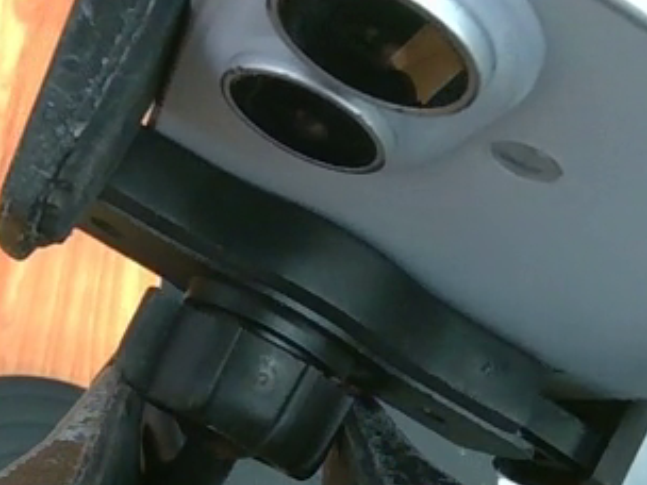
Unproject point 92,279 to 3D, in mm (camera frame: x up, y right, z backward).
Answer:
(-14, -88, -340)

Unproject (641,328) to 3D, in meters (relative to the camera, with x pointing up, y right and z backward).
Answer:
(-0.009, 0.032, -0.097)

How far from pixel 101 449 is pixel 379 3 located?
0.215ft

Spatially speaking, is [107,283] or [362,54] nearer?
[362,54]

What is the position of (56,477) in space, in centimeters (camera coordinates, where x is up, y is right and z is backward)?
(-2.5, -2.9, -9.5)

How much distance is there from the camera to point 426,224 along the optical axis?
9.7 cm

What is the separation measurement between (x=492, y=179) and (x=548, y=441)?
0.184 feet

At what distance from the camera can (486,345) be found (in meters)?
0.12

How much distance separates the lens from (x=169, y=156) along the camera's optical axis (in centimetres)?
10.4

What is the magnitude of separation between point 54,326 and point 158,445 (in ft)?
0.69

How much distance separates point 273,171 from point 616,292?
3.7cm

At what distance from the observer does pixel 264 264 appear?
0.11 metres

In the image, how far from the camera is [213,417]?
0.375ft

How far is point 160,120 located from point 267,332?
2.9cm

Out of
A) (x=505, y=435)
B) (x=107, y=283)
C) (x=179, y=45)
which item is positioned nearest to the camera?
(x=179, y=45)

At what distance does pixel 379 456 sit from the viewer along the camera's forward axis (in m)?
0.11

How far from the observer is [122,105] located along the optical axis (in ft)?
0.29

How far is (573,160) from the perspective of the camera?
74mm

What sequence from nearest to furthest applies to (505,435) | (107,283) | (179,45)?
(179,45) < (505,435) < (107,283)

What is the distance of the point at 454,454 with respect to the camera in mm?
354

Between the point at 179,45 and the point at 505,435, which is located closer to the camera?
the point at 179,45

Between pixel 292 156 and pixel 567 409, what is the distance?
0.199 feet

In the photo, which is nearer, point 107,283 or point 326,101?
point 326,101
